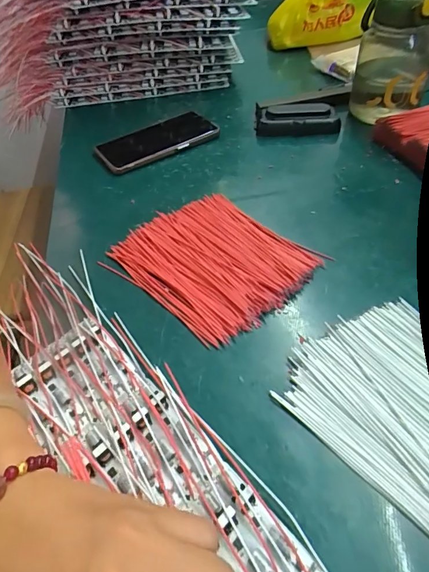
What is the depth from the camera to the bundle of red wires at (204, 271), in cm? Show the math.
Edge pixels: (159, 213), (276, 310)
Actual size across the line of sight ~ 14.2 cm
Size in pixels = sqrt((276 - 159)**2 + (310 - 213)**2) = 152 px
Focal length ~ 400 px
Depth = focal length * actual size / size in pixels = 400 * 14.2 / 152 = 37.4 cm
